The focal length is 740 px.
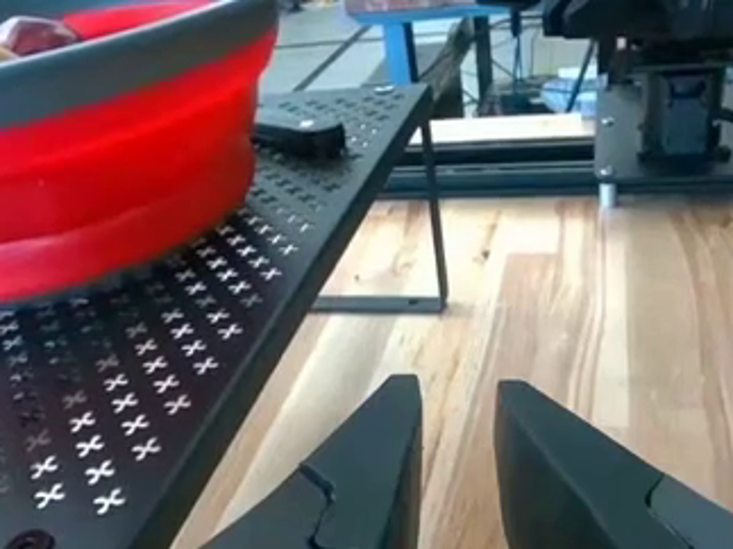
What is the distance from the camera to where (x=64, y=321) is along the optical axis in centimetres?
23.4

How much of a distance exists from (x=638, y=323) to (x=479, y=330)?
0.294 feet

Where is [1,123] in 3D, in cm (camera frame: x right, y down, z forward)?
(-8.8, -3.6, 18.2)

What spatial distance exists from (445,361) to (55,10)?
258 millimetres

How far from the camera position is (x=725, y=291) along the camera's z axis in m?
0.421

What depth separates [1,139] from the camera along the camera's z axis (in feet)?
0.607

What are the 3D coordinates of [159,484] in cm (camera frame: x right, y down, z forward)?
(-4.6, 4.7, 16.3)

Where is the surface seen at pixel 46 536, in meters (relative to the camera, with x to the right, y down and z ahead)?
(-0.067, 0.055, 0.154)

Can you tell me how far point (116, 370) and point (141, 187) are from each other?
0.178ft

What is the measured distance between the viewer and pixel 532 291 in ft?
1.492

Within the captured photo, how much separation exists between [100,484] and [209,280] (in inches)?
3.52

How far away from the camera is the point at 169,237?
0.784ft

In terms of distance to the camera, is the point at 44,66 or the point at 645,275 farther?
the point at 645,275

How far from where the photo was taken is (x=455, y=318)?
44.4cm

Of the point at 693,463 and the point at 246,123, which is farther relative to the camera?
the point at 693,463

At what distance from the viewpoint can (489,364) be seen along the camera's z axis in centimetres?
40.0

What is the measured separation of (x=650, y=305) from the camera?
0.422 meters

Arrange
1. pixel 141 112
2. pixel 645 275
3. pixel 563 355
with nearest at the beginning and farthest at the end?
pixel 141 112
pixel 563 355
pixel 645 275

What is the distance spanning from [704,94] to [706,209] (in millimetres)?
80

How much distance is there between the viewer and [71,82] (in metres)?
0.183

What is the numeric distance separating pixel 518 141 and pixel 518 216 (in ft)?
0.352

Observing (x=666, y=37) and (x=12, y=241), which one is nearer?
(x=12, y=241)

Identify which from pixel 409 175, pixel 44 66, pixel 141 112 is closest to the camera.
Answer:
pixel 44 66
